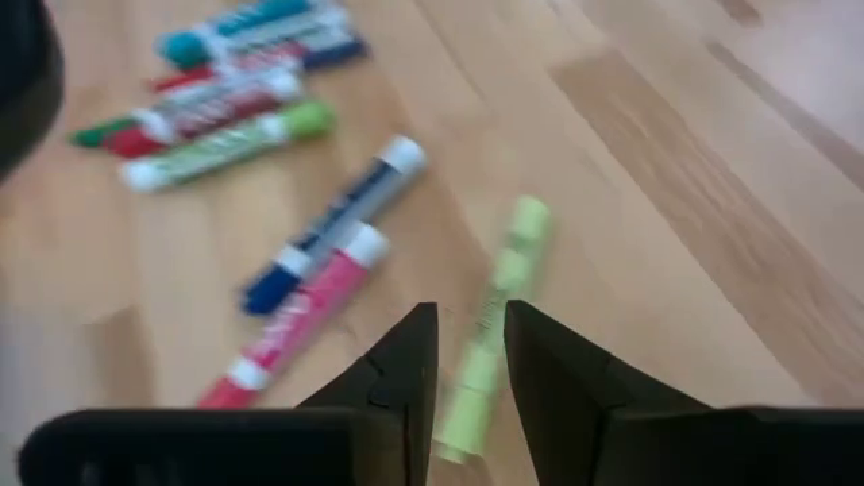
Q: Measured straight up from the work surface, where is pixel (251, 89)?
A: Approximately 0.016 m.
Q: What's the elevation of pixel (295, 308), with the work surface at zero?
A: Approximately 0.018 m.
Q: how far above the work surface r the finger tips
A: Approximately 0.096 m.
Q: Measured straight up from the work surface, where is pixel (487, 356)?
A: Approximately 0.016 m.
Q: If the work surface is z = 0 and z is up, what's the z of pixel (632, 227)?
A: Approximately 0.000 m.
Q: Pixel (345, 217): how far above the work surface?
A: Approximately 0.016 m.
